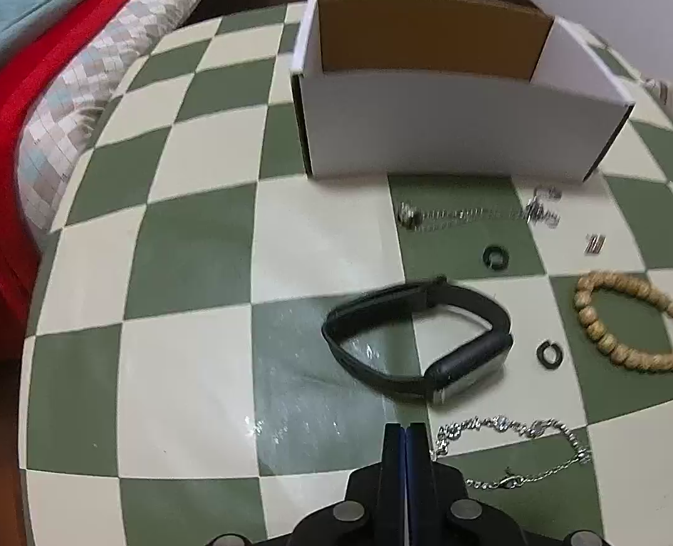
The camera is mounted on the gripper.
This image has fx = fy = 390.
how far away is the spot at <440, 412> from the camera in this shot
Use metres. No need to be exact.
0.15
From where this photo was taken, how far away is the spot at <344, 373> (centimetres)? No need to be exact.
16
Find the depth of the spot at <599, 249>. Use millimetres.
185
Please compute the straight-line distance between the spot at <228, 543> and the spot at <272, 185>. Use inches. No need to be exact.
8
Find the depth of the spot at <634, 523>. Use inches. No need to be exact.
4
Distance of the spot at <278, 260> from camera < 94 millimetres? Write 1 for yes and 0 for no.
0
